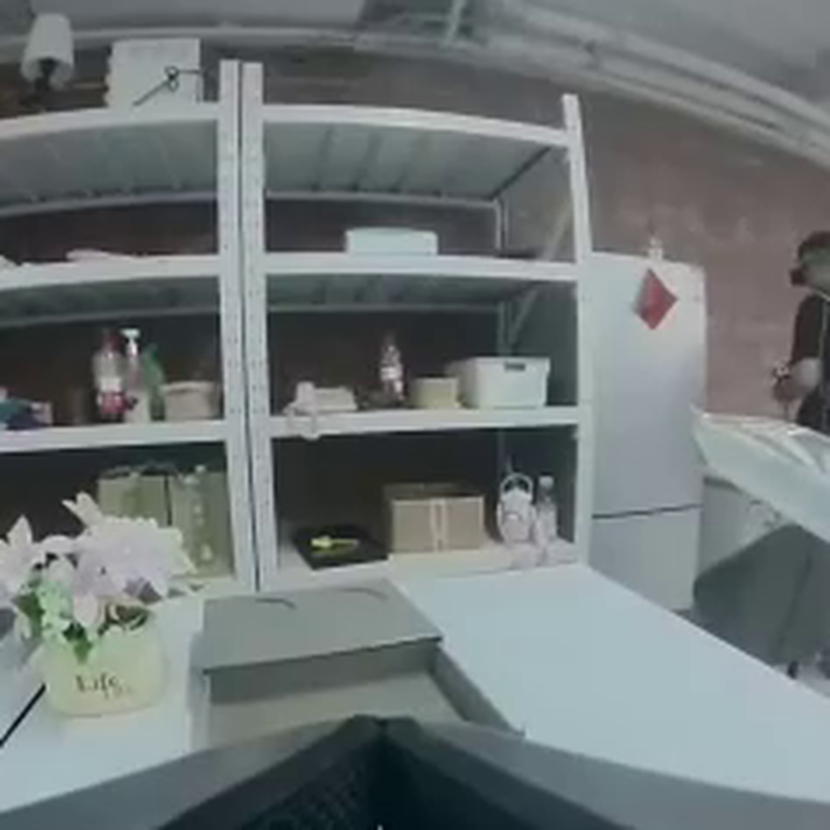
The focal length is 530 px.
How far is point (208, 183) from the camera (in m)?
1.718
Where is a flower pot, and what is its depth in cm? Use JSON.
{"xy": [124, 670], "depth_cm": 45.3}
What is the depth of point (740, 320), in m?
2.366
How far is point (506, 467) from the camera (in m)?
2.055
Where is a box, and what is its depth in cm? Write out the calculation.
Pixel: (429, 516)
Endpoints: (386, 518), (481, 518)
Span in the image = 481 − 386 = 95 px
True span ≈ 28.5 cm
Depth = focal length × true span / span in the image = 530 × 28.5 / 95 = 159.0 cm
